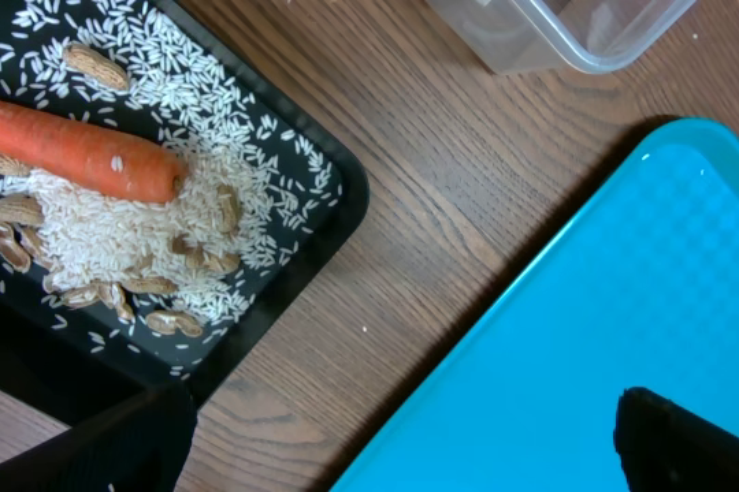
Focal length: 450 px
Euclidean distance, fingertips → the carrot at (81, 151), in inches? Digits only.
7.5
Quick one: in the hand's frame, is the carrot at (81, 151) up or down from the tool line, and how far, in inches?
1.0 up
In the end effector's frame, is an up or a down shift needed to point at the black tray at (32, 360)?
down
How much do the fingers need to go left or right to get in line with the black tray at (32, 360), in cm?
18.8 to the left
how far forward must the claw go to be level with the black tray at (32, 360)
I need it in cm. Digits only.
10.3
